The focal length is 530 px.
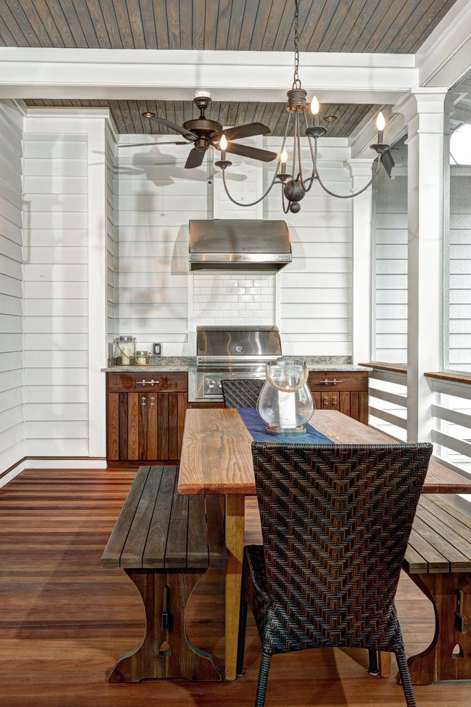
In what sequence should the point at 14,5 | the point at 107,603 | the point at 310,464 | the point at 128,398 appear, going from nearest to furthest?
the point at 310,464
the point at 107,603
the point at 14,5
the point at 128,398

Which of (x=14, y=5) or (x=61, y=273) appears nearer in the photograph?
(x=14, y=5)

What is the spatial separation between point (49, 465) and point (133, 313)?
1630 millimetres

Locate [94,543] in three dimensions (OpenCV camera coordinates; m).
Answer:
(-0.79, 1.07, 2.95)

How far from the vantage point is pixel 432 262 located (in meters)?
3.62

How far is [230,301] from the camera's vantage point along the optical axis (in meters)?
5.25

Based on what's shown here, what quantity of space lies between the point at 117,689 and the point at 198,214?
431cm

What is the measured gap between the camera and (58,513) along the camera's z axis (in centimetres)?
346

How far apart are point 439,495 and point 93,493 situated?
7.89ft

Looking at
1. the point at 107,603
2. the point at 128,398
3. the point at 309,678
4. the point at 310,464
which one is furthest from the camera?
the point at 128,398

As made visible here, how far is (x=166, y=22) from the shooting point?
320 centimetres

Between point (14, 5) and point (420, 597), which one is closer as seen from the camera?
point (420, 597)

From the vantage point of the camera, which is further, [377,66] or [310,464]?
[377,66]

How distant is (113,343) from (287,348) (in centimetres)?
173

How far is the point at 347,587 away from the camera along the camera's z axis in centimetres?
135

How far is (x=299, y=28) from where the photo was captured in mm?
3270

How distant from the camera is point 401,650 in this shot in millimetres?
1441

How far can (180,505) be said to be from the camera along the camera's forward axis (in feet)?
7.41

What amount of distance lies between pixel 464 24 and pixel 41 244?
11.8ft

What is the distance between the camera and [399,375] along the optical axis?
422 centimetres

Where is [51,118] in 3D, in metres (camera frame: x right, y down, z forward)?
(-1.63, -2.08, 4.65)

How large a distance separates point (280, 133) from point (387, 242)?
1.50 metres

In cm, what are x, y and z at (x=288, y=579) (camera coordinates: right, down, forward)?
(14, 58, 135)
